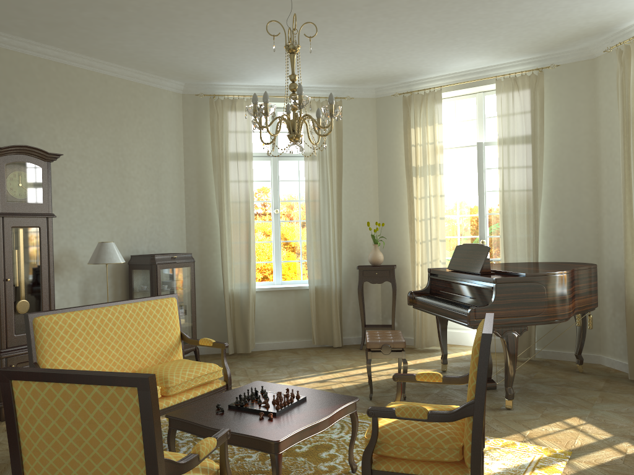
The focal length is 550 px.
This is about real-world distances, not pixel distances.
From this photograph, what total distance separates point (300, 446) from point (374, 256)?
12.1 feet

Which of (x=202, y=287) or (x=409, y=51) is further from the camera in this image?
(x=202, y=287)

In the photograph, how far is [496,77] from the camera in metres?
6.87

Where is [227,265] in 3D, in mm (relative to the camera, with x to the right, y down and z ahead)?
(-1189, 366, 7297)

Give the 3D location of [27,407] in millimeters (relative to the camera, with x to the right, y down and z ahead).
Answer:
(-1112, 653, 2110)

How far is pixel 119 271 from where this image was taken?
646 centimetres

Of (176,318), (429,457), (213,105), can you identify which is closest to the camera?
(429,457)

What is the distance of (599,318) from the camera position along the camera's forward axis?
20.6 ft

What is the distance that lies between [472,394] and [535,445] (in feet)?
5.69

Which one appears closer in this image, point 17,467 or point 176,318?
point 17,467

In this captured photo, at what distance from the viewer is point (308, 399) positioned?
3.59m

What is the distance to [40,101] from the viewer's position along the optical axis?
5.71m

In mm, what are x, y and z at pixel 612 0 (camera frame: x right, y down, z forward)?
(2645, -2129, 4923)

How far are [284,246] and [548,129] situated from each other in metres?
3.77

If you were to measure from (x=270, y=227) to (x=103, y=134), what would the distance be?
2.58 m

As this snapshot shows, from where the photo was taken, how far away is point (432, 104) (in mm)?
7168

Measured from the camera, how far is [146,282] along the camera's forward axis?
6.29 metres

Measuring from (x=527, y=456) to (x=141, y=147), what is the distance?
536 cm

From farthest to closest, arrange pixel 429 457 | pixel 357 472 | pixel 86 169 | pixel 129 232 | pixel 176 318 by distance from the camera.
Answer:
pixel 129 232 → pixel 86 169 → pixel 176 318 → pixel 357 472 → pixel 429 457

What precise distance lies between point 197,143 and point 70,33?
7.42 feet

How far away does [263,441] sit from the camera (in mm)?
2917

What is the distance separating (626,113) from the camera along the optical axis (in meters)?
5.55

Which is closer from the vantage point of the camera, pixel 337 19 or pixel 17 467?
pixel 17 467
